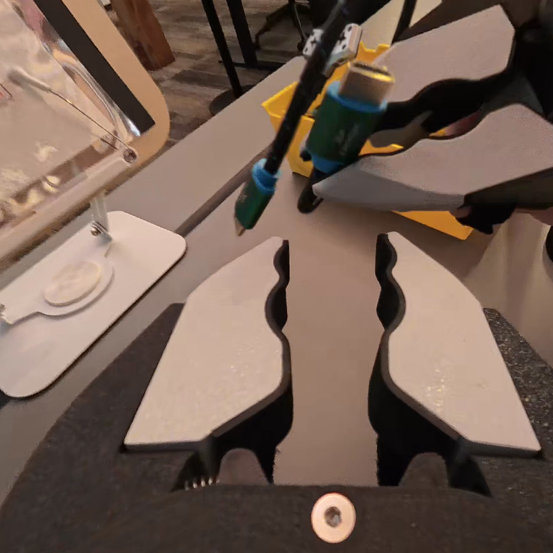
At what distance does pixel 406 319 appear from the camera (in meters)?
0.085

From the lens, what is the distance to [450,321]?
8.3 cm

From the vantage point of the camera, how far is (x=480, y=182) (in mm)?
118

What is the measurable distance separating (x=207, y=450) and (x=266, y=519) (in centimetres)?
1.8

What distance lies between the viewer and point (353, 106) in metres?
0.104

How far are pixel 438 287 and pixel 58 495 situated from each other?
0.088m

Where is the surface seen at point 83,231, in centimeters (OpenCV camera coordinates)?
(-25.0, -6.2, 53.5)

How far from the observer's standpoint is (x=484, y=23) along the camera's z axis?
0.121 m

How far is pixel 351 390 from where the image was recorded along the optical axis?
309mm

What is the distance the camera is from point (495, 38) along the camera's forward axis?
12.0cm

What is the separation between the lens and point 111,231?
1.702ft

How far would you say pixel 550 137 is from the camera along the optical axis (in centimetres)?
11.4

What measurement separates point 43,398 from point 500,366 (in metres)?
0.420

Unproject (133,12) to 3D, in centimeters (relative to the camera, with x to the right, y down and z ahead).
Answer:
(-92.3, -178.0, 257.5)

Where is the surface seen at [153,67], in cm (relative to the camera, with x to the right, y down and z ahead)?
(-87.8, -156.2, 283.9)

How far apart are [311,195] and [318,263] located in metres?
0.251

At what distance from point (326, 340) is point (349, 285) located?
0.067 m

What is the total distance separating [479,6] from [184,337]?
0.508 ft
